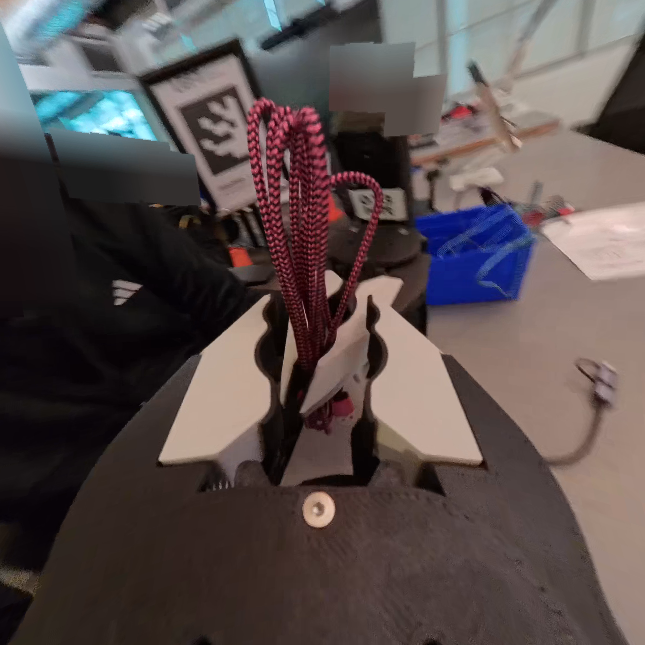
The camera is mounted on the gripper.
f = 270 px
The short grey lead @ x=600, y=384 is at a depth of 297 mm.
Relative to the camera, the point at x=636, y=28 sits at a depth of 3104 mm.
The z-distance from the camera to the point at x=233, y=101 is 650 mm.
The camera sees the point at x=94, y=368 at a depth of 295 mm.
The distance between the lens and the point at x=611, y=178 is 732 mm.
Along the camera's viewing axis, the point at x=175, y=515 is 48 mm out.
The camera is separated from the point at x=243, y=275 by 693 mm.
